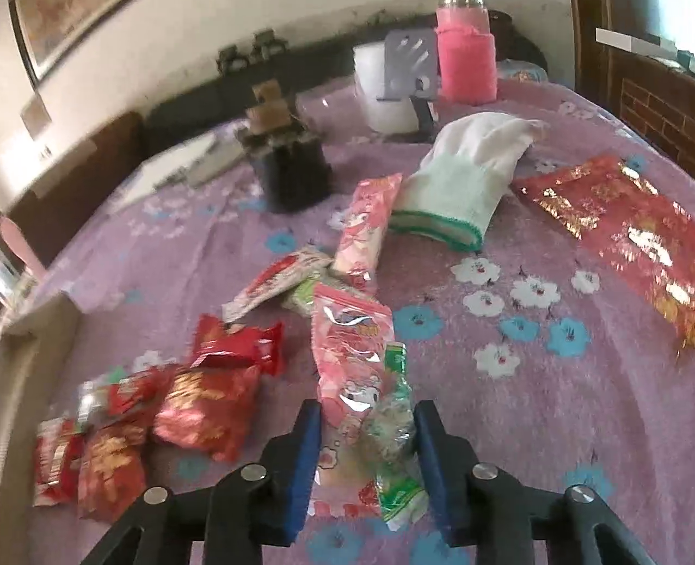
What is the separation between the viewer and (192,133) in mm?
1352

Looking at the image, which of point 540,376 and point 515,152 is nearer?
point 540,376

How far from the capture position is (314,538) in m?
0.105

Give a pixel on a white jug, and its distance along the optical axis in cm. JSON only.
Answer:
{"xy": [369, 79], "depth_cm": 31.3}

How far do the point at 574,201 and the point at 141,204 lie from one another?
1.798 ft

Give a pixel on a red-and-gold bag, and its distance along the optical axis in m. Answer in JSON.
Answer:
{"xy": [640, 236], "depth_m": 0.162}

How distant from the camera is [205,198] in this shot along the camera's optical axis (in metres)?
0.362

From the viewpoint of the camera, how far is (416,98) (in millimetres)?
288

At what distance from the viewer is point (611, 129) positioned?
0.856 ft

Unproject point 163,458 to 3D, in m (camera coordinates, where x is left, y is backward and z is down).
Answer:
(0.103, -0.145, 0.092)

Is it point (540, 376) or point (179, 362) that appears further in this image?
point (179, 362)

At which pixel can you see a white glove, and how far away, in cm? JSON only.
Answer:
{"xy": [466, 176], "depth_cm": 19.6}

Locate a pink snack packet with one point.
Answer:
(352, 350)

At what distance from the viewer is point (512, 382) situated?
0.132 meters

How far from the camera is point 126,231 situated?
1.282ft

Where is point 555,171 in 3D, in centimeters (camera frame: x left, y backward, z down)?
(-16.5, -22.3, -9.5)

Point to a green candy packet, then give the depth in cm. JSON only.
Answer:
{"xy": [395, 437], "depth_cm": 10.1}

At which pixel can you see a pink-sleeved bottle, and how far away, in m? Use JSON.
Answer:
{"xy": [466, 56], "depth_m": 0.339}

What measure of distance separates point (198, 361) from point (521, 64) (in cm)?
119.7

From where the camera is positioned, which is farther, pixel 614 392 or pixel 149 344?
pixel 149 344

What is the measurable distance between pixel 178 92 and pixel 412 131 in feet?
5.584

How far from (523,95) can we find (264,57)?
4.134 ft

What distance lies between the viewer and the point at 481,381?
0.137 m
